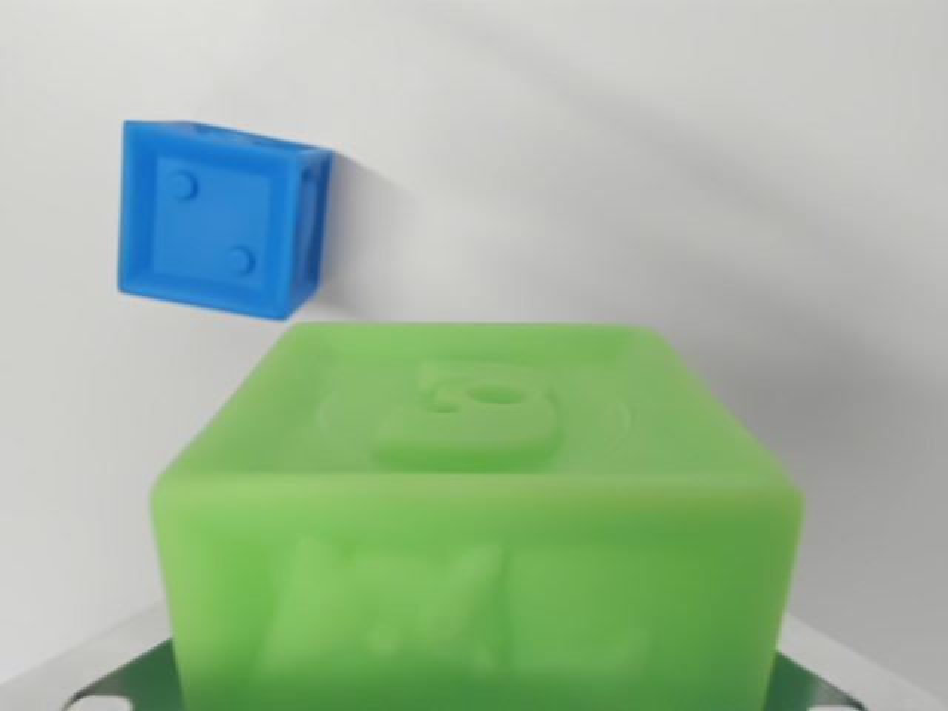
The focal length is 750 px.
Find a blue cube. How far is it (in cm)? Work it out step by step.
Location: (222, 206)
Opposite edges: (122, 208), (322, 230)
Span in the image = sqrt((322 - 122)**2 + (230 - 208)**2) = 201 px
Actual span ~ 6.5 cm
Distance = focal length * actual span / span in the image = 750 * 6.5 / 201 = 24.3 cm
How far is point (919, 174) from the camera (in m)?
0.277
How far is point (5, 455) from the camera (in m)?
0.309
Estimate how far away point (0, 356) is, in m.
0.297
